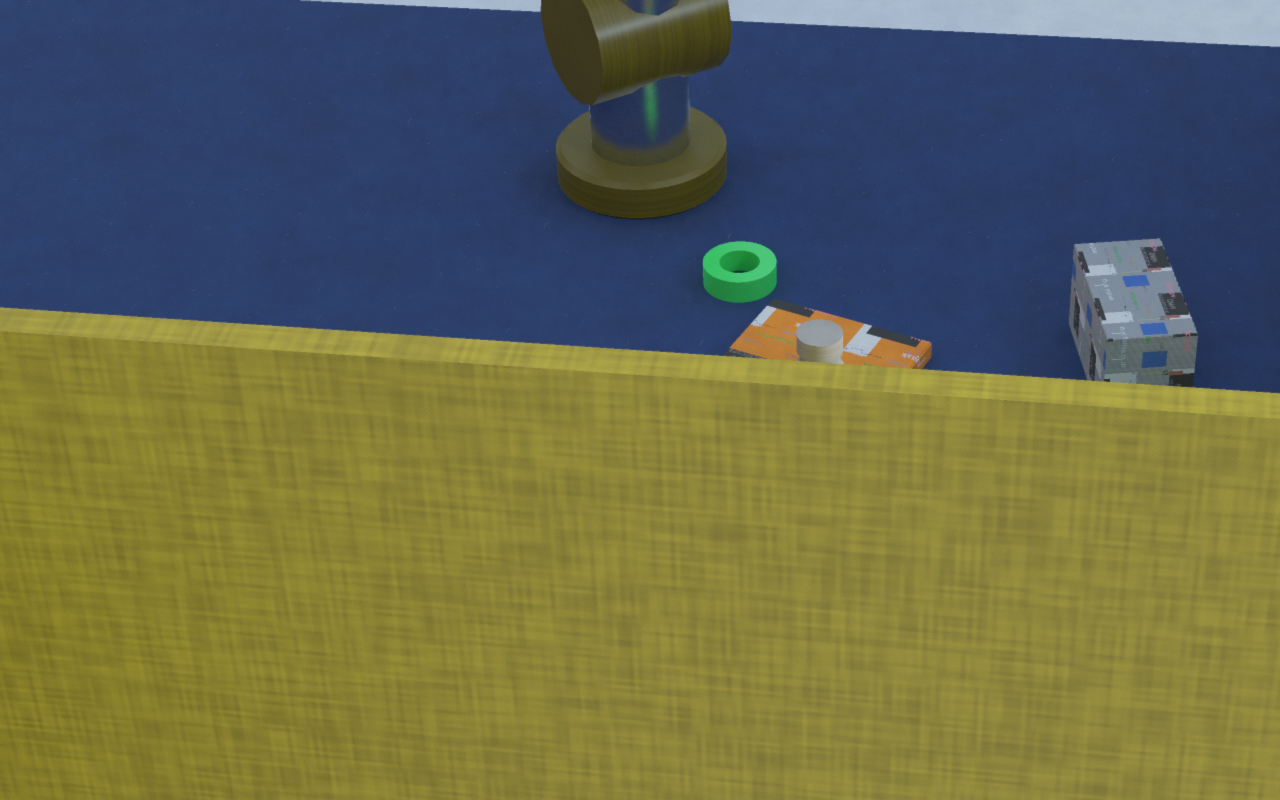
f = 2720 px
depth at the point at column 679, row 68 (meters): 2.17
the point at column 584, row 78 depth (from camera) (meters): 2.17
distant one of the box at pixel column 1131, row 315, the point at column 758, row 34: point at column 758, row 34
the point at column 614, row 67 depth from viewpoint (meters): 2.13
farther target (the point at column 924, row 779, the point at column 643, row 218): point at column 643, row 218
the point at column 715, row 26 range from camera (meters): 2.16
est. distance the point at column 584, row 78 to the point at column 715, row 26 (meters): 0.11
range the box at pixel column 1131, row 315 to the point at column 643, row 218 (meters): 0.45
